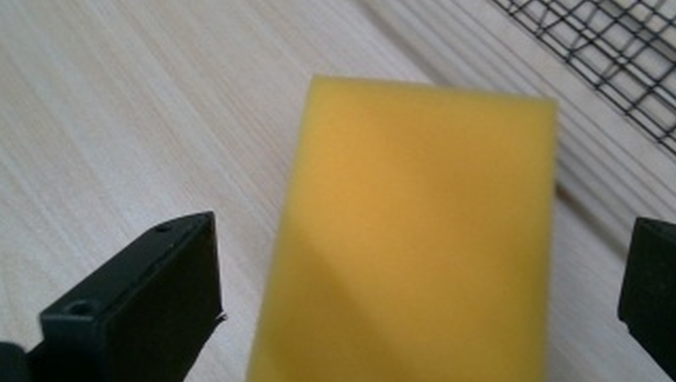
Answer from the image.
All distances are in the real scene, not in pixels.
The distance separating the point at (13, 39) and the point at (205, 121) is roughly 0.09m.
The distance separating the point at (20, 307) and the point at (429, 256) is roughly 0.14m.
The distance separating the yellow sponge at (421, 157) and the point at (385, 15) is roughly 0.07m.
